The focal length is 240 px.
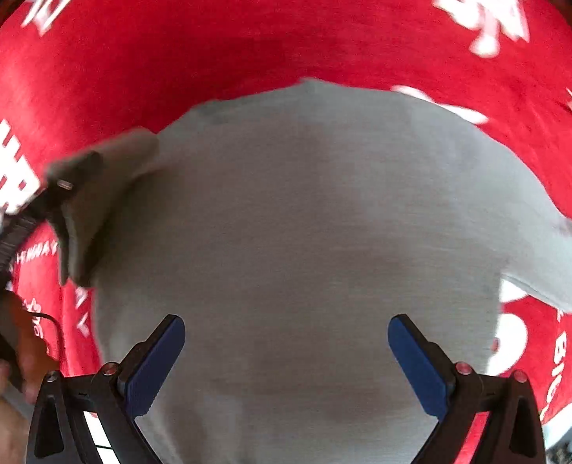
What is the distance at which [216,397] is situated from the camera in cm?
16.3

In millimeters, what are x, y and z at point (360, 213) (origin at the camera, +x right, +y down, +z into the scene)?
(64, -16, 200)

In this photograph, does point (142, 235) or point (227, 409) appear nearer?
point (227, 409)

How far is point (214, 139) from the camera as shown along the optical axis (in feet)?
0.78

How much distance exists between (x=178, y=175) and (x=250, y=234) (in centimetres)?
10.9

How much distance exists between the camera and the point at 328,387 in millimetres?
155

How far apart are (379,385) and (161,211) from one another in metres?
0.26

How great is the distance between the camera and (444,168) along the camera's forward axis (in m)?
0.20

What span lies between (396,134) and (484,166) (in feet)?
0.37

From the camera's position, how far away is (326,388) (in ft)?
0.51

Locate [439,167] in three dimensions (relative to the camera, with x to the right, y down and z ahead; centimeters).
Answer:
(15.2, -6.7, 20.1)

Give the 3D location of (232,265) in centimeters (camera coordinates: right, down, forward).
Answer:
(-4.5, 2.8, 20.1)

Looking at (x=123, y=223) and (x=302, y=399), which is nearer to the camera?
(x=302, y=399)

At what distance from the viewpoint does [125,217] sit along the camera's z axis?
0.769 feet

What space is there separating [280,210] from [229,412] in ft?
0.60

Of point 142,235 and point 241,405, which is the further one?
point 142,235

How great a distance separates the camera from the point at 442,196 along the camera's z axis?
7.70 inches

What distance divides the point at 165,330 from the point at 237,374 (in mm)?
109

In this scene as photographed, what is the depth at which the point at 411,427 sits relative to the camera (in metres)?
0.13

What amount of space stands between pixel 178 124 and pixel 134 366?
10.73 inches

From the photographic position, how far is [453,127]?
0.21 metres
